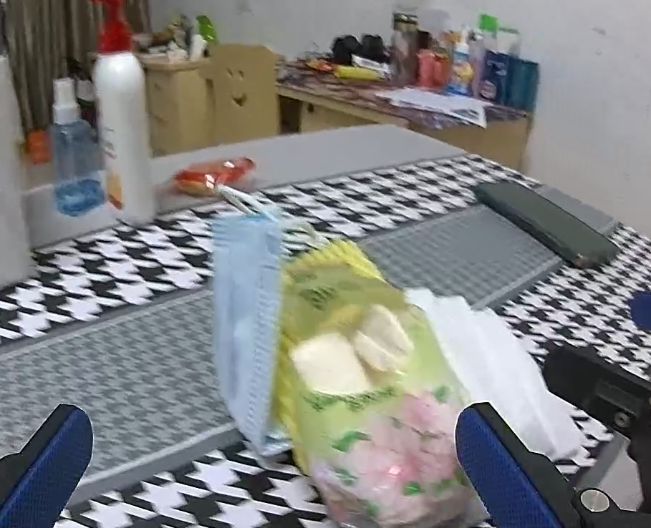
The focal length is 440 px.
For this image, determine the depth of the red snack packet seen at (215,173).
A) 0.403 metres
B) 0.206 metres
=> A
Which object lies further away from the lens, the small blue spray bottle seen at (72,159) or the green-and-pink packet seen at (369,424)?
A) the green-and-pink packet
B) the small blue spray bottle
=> B
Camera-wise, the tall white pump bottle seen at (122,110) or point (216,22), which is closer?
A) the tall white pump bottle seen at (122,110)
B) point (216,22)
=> A
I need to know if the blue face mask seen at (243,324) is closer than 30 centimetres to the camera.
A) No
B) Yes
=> B
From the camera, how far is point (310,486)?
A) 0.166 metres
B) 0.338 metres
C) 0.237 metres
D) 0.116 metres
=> A
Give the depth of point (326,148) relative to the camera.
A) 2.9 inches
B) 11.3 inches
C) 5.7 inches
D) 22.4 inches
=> D
